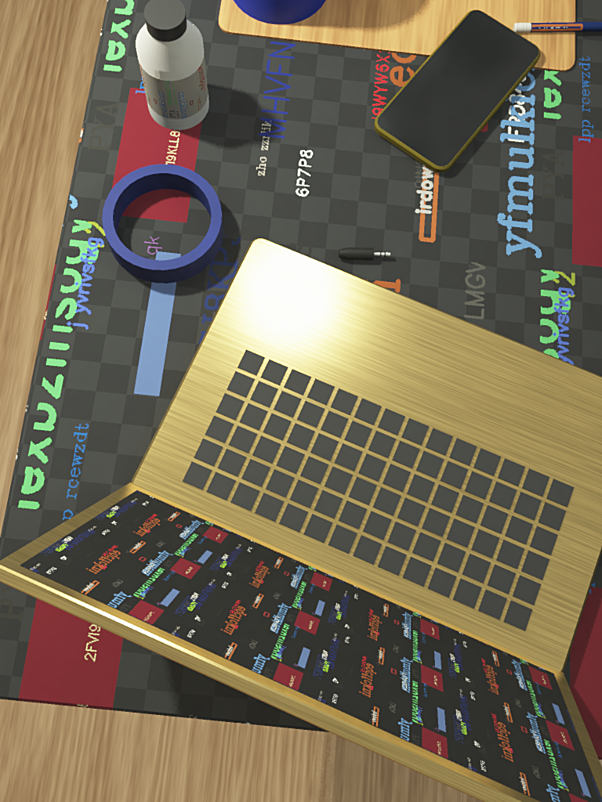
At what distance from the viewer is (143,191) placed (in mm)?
704

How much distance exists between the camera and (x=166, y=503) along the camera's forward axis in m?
0.613

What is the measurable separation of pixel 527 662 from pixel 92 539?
0.304 metres

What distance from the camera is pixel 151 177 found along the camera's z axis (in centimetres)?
69.0

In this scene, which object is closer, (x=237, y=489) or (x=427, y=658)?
(x=427, y=658)

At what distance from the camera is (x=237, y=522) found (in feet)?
2.034

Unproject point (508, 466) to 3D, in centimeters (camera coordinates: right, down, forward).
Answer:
(15.2, 4.8, 63.9)

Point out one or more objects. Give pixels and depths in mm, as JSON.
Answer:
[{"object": "plug", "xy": [360, 254], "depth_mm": 689}]

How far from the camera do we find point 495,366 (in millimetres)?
663

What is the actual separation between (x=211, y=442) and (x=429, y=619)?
199mm

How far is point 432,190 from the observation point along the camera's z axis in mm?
719

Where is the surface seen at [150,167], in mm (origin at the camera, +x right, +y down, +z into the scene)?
(-119, -184, 687)

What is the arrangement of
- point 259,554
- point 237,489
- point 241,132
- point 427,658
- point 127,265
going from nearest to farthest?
1. point 427,658
2. point 259,554
3. point 237,489
4. point 127,265
5. point 241,132

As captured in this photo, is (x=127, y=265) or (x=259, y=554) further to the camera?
(x=127, y=265)

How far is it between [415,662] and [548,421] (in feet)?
0.749

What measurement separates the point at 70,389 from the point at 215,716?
259mm

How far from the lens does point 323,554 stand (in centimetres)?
61.6

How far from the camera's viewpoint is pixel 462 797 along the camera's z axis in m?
1.355
